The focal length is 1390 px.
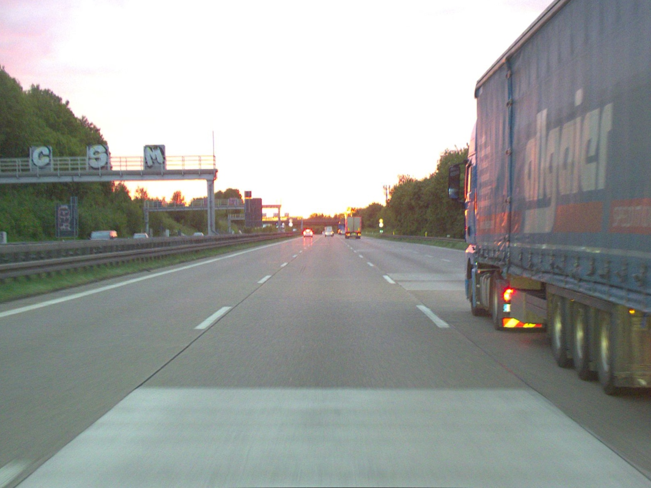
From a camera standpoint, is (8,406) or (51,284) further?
(51,284)

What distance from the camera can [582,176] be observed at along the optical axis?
14.3 meters

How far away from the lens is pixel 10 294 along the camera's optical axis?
28603 mm

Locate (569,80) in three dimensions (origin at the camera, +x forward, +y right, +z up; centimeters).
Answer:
(1519, 266, 177)

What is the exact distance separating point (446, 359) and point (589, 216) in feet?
9.58

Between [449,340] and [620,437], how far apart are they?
8733 mm

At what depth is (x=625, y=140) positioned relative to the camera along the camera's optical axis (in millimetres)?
12153

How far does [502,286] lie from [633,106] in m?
9.96

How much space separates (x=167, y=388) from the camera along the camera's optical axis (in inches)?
507

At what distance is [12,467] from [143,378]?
520cm

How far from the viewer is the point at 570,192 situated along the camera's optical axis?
49.4 ft

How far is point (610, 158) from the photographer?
42.0 ft

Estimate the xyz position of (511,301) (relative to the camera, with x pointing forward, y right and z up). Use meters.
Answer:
(20.59, 2.75, -0.84)

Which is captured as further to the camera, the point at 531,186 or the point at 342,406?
the point at 531,186

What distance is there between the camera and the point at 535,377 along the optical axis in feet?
46.4

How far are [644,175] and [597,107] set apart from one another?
7.32 ft

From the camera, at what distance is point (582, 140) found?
47.0 ft

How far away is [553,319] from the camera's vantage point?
16926 mm

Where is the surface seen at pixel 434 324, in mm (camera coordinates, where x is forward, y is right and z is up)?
(21740, 1708, -1247)

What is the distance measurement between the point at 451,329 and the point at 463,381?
7.09 meters

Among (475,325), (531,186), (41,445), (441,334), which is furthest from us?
(475,325)

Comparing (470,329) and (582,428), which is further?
(470,329)

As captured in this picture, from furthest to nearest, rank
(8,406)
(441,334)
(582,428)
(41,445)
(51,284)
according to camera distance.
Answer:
(51,284), (441,334), (8,406), (582,428), (41,445)
